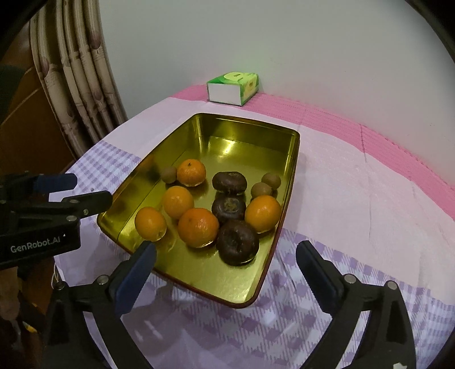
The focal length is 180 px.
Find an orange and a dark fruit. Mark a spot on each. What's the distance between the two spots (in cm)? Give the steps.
Orange: pixel (198, 226), depth ≈ 16.0 cm
Dark fruit: pixel (237, 241), depth ≈ 15.4 cm
Offset in the image plane ≈ 3.9 cm
Depth offset = 16.0 - 15.4 = 0.6 cm
Distance = sqrt(offset in the image plane^2 + depth offset^2) = sqrt(3.9^2 + 0.6^2) = 3.9 cm
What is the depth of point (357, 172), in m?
0.238
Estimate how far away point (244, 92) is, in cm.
37.7
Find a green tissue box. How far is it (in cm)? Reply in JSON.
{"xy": [234, 87], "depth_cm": 36.0}
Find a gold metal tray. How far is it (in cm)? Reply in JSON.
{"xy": [250, 148], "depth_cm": 27.6}
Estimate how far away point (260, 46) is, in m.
0.346
